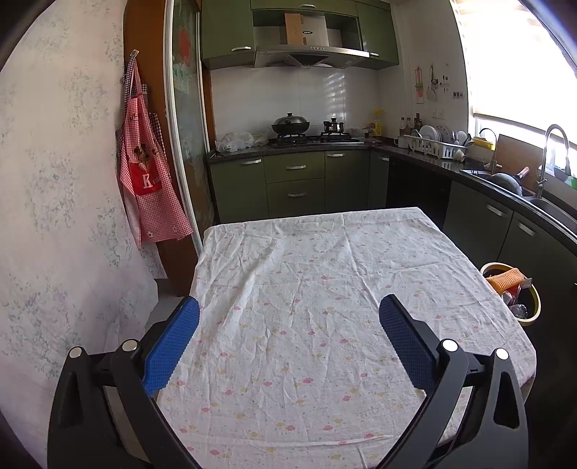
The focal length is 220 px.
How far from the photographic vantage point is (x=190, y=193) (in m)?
1.110

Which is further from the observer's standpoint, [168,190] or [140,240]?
[140,240]

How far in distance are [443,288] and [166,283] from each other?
4.719 feet

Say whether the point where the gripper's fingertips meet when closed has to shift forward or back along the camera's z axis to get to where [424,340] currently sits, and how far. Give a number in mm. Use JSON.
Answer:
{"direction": "back", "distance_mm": 62}

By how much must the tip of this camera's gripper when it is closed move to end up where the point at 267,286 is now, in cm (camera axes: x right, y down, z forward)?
(-3.4, 5.3, 26.9)

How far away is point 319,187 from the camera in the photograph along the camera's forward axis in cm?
172.4

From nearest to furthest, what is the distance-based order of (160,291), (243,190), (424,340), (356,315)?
(424,340) < (356,315) < (160,291) < (243,190)

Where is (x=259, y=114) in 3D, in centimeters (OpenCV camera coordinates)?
(-25.1, -115.4, 184.8)

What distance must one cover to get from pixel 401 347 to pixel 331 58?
213.6 cm

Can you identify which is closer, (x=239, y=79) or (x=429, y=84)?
(x=429, y=84)

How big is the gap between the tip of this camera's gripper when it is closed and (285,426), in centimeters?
18.3

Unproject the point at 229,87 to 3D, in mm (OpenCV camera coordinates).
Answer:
(-525, -1400, 1675)

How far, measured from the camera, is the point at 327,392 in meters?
0.218

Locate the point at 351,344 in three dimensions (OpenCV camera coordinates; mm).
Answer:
(91, 149, 276)

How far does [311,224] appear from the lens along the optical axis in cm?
56.7

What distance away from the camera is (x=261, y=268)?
44.3 cm

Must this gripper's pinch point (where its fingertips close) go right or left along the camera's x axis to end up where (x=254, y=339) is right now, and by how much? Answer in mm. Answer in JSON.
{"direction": "left", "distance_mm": 46}

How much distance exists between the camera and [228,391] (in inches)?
8.82

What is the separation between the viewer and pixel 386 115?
6.115 ft

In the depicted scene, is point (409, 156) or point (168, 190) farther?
point (409, 156)

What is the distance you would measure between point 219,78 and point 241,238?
191.0cm

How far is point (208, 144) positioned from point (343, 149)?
3.539 feet

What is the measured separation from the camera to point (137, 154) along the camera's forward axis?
33.08 inches

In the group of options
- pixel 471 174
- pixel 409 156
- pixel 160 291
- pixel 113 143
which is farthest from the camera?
pixel 160 291

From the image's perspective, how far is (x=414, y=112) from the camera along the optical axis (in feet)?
4.960

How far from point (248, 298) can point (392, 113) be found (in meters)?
2.238

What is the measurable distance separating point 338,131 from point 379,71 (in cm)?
101.3
